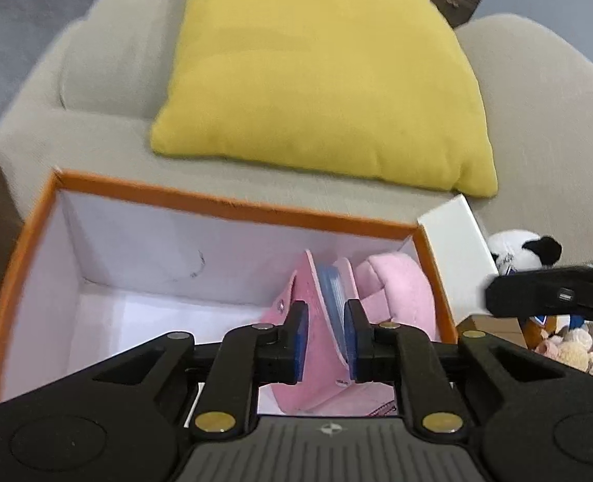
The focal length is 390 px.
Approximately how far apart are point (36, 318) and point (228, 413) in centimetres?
16.6

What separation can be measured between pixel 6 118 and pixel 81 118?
115mm

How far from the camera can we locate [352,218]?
0.24 meters

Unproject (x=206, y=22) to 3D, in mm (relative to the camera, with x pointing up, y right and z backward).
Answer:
(238, -105, -377)

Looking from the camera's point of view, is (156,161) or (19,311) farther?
(156,161)

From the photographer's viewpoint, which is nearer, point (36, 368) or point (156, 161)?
point (36, 368)

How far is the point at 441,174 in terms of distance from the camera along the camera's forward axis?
474mm

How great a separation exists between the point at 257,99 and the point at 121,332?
0.854ft

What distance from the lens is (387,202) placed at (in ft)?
1.50

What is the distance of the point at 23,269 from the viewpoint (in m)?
0.15

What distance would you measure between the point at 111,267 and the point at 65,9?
190.6 centimetres

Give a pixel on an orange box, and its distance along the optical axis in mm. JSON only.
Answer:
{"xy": [234, 207], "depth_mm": 225}

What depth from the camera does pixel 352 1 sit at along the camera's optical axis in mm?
428

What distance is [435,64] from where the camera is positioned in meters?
0.46

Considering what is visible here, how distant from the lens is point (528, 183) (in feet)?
1.57

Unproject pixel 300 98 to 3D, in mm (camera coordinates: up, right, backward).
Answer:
(149, 3, -394)

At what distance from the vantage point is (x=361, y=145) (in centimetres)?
42.5

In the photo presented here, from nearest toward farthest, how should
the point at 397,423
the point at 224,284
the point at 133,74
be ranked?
the point at 397,423 < the point at 224,284 < the point at 133,74
